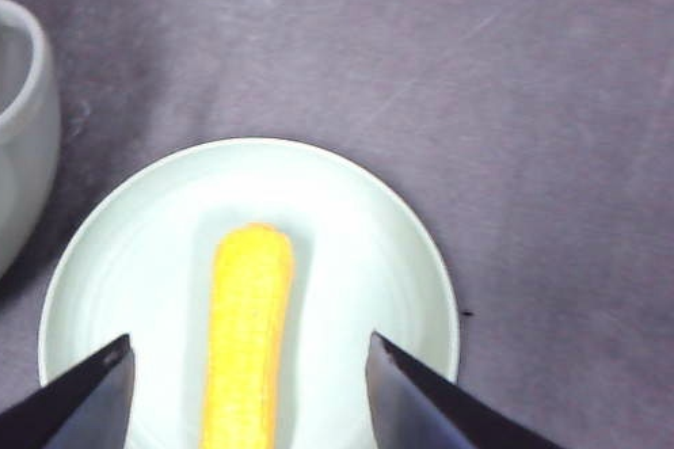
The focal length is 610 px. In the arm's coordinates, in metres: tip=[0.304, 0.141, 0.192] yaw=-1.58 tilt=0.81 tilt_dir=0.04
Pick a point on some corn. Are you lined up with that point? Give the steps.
Corn: pixel (255, 254)
Going straight down, the gripper lands at: (265, 431)
Offset right in the picture ≈ -0.005 m
Offset up in the picture ≈ 0.078 m
Picture right, in the arm's axes = (cos(yaw), sin(yaw)) = (cos(-1.58), sin(-1.58)) = (-0.009, -1.000)
Picture up, in the arm's axes = (-sin(yaw), cos(yaw)) = (1.000, -0.009)
Move = offset right × picture right + offset up × picture up = -0.005 × (-0.009, -1.000) + 0.078 × (1.000, -0.009) = (0.078, 0.004) m
New position = tip + move = (0.304, 0.141) + (0.078, 0.004) = (0.382, 0.145) m
Length of the move = √(0.078² + 0.004²) = 0.078 m
Lined up (within 0.02 m)? 0.078 ≥ 0.02, so no
